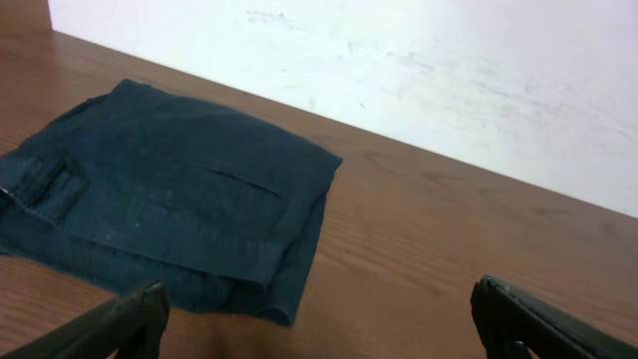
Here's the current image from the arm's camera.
In camera coordinates, the spot at (176,278) has a depth of 23.2 centimeters.
The spot at (390,325) sits 27.9 centimeters from the camera.
From the camera, the spot at (32,119) is more distant than the spot at (485,291) by 27.8 centimeters.
The estimated depth of the spot at (295,81) from the camera is 56.9 centimeters.
The z-distance from the camera to the spot at (519,87) is 52.7 centimeters.
The spot at (331,165) and the spot at (390,325) sit about 18.8 centimeters from each other.
